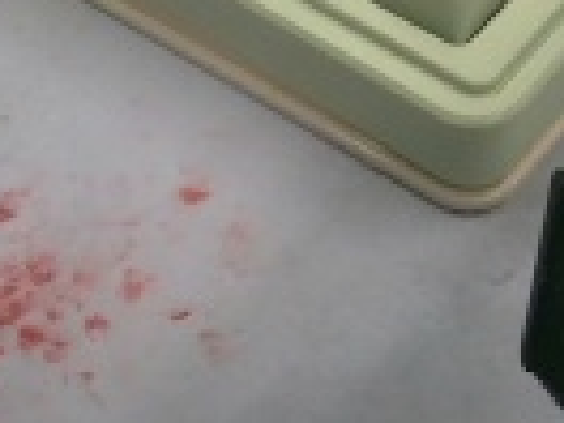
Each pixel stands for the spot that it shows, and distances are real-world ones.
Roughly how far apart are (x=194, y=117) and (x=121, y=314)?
0.037 m

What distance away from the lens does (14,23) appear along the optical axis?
173 millimetres

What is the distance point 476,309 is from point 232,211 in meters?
0.039

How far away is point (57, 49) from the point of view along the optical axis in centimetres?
16.8

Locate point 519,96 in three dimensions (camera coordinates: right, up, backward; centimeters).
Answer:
(2.9, 1.4, -12.4)

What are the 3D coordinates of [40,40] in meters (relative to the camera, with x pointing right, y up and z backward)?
(-0.045, 0.031, -0.170)

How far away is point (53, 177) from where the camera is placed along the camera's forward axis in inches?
6.04

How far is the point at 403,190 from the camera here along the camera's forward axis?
0.142 metres

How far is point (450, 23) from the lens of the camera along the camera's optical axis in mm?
127

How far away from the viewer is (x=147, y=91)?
0.160 m

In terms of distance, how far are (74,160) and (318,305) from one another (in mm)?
50

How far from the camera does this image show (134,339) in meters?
0.136

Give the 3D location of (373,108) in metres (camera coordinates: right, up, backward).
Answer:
(0.012, 0.014, -0.134)

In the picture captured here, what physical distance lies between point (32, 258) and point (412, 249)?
5.9cm

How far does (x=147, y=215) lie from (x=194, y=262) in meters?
0.012

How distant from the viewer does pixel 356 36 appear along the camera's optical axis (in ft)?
0.430

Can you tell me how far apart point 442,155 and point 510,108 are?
12 millimetres

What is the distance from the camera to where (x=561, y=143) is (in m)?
0.142
